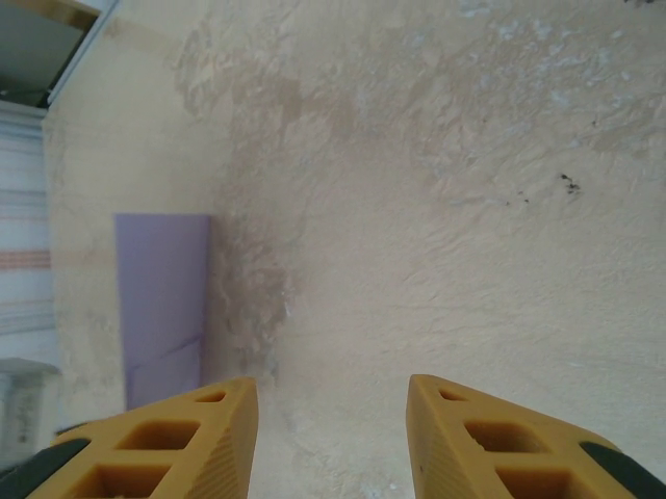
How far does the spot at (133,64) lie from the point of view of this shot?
About 43.8 cm
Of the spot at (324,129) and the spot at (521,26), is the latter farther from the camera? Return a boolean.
False
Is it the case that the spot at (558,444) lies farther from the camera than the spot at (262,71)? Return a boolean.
False
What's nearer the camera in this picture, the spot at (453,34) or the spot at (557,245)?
The spot at (557,245)
